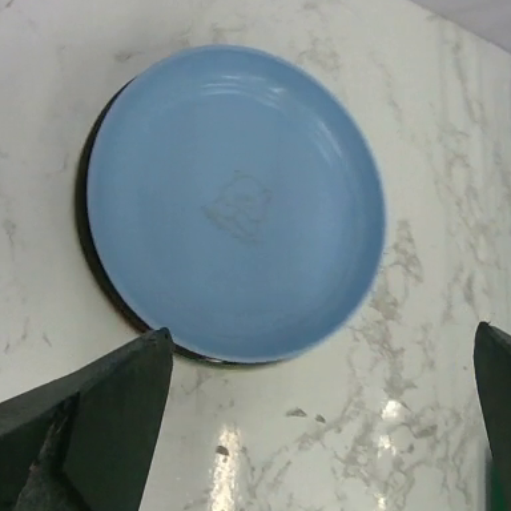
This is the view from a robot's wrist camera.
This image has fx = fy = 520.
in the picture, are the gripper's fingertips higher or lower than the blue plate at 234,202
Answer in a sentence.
The gripper's fingertips are lower in the picture.
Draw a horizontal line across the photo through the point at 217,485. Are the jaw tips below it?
No.
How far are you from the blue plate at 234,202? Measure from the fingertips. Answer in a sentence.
The blue plate at 234,202 is 215mm away.
